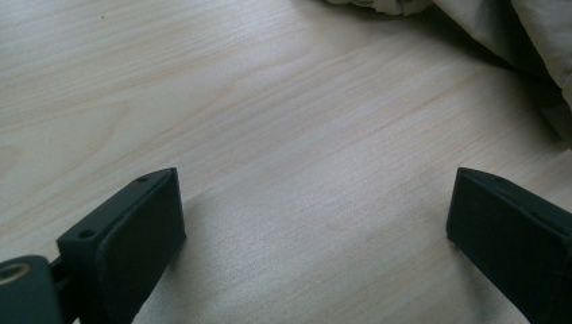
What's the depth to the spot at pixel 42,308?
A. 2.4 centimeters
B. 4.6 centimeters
B.
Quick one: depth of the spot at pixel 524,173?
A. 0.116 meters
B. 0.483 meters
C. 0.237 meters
A.
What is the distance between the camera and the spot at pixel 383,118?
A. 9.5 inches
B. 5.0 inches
B.
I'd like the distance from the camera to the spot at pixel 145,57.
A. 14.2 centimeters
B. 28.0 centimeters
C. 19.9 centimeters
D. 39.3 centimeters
A.
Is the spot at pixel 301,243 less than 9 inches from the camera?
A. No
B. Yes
B.
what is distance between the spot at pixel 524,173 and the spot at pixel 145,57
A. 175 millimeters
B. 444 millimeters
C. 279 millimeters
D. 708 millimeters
A.
